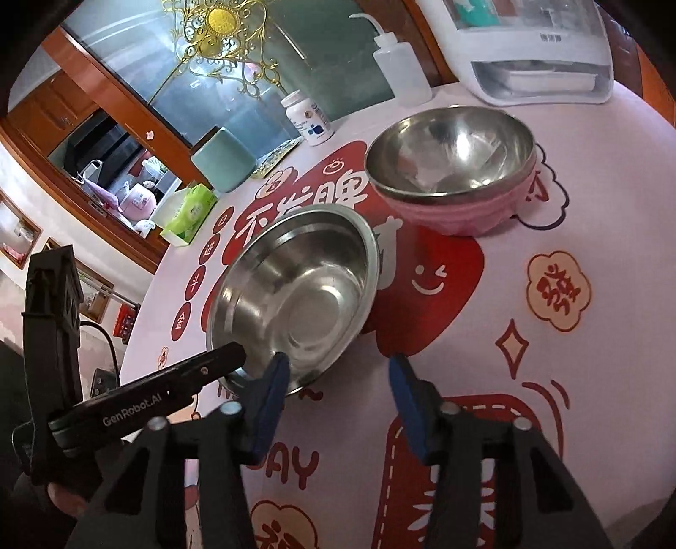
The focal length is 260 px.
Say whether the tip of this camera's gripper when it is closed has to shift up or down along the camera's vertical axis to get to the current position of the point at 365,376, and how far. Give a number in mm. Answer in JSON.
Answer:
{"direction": "down", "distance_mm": 20}

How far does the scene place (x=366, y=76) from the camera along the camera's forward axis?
1.201 feet

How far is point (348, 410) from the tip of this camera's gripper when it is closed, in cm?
5.1

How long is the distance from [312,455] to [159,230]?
149.4 cm

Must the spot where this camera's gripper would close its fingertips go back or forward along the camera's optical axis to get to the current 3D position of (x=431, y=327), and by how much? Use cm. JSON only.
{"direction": "forward", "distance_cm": 2.8}

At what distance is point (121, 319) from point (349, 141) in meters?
1.465

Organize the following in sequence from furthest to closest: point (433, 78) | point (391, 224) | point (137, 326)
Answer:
1. point (137, 326)
2. point (433, 78)
3. point (391, 224)

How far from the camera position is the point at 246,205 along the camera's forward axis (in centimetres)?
40.7

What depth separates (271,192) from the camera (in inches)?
14.95

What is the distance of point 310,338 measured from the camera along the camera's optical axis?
200 mm

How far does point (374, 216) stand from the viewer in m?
0.234

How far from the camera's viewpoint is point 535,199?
154 mm

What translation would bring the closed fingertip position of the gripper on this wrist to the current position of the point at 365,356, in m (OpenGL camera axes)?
(0.017, -0.008, -0.042)

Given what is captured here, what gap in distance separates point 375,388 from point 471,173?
16.8 centimetres

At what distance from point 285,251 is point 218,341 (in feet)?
0.317

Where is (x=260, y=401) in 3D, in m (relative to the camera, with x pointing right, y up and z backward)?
(-0.028, -0.039, -0.082)

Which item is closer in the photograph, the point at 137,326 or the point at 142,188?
the point at 137,326

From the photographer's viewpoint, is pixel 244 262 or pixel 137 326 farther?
pixel 137 326

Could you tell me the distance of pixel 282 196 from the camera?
350 mm

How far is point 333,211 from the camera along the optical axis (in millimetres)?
184

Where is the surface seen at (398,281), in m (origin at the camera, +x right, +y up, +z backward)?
(0.043, 0.007, -0.187)

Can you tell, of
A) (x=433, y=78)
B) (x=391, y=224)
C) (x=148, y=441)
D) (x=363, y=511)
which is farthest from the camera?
(x=433, y=78)

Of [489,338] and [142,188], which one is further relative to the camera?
[142,188]

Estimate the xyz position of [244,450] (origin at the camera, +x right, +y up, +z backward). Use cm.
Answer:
(-2.8, -4.7, -6.2)

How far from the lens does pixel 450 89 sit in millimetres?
297

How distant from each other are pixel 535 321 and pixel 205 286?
385 mm

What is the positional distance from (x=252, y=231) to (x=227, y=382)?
24.4 centimetres
